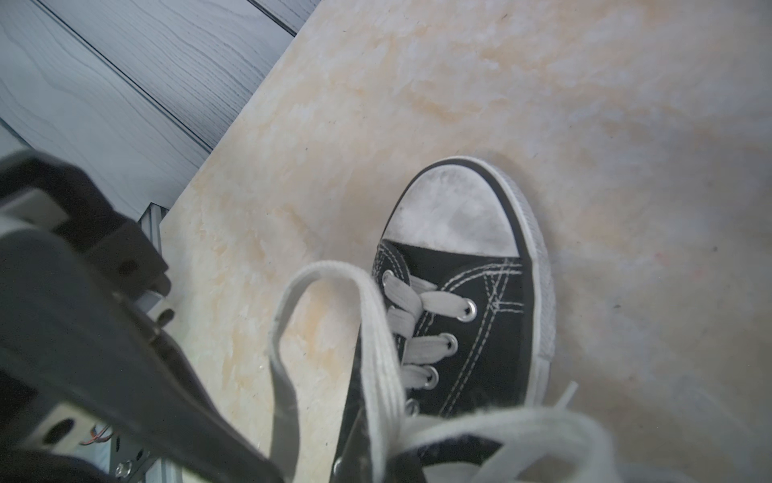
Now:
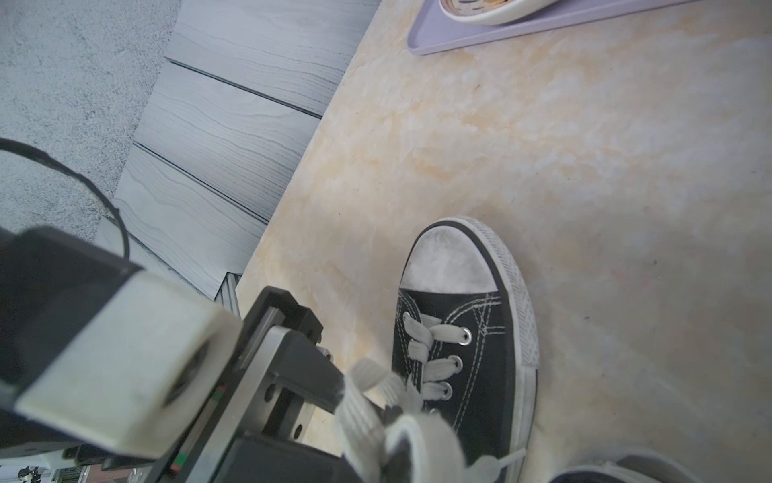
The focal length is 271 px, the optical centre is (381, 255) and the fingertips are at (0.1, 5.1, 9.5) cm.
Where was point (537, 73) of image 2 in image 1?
[585, 7]
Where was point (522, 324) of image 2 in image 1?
[545, 304]
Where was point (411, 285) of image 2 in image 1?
[400, 236]
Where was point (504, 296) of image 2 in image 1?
[526, 264]
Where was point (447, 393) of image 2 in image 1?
[431, 381]
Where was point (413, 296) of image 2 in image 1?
[401, 251]
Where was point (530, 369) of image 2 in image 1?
[546, 362]
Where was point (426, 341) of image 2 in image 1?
[414, 311]
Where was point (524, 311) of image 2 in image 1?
[547, 287]
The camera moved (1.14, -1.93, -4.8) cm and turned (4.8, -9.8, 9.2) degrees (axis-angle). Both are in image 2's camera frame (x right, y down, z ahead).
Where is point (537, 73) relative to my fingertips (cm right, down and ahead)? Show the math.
Match in image 1: (585, 7)
Lens distortion: small
Corrected for the turn = (585, 7) rotated by (-4.8, 9.8, -9.2) degrees = (601, -18)
Shift in y = -18 - 73 = -91 px
Pixels from centre = -18 - 255 = -273 px
Depth = (focal length × move down - pixels from centre × move ahead) / shift = (271 × (-1.93) - (-273) × (-4.8)) / (-91) = (-523.03 - 1310.4) / (-91) = -1833.43 / (-91) = 20.1 cm
Right of the camera ≈ 11.7 cm
Down from the camera ≈ -12.6 cm
From the fingertips = (right, down, depth) - fingertips = (11.7, -12.6, 20.1) - (0.1, 5.1, 9.5) = (11.6, -17.7, 10.6) cm
Between the fingers? no
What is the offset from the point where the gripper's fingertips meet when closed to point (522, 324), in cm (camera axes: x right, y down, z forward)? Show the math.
Match in image 1: (545, 304)
Lens distortion: small
Corrected for the turn = (545, 304) rotated by (-4.8, 9.8, -9.2) degrees = (629, 301)
Shift in x = 629 - 522 = 107 px
Pixels from centre = 629 - 381 = 248 px
Depth = (focal length × move right - pixels from centre × move ahead) / shift = (271 × 1.14 - 248 × (-4.8)) / 107 = (308.94 - (-1190.4)) / 107 = 1499.34 / 107 = 14.0 cm
Right of the camera ≈ 7.3 cm
Down from the camera ≈ 3.3 cm
From the fingertips = (right, down, depth) - fingertips = (7.3, 3.3, 14.0) - (0.1, 5.1, 9.5) = (7.2, -1.8, 4.5) cm
Between the fingers? no
